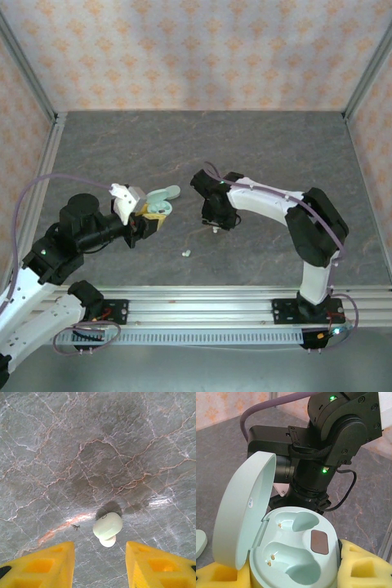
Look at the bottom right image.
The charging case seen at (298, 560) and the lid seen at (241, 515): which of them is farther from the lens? Between the charging case seen at (298, 560) and the lid seen at (241, 515), the more distant from the lens is the charging case.
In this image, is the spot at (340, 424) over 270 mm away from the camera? No.
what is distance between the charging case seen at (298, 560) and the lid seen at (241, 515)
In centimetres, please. The straight-line distance between the charging case seen at (298, 560) and the lid seen at (241, 515) is 4.0 cm.
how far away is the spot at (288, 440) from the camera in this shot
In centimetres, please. The z-distance from the camera to the spot at (288, 440) is 20.6 cm.
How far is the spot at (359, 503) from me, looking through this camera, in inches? The spot at (359, 503) appears at a camera distance of 19.9 in.
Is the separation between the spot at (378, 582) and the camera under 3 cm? No.
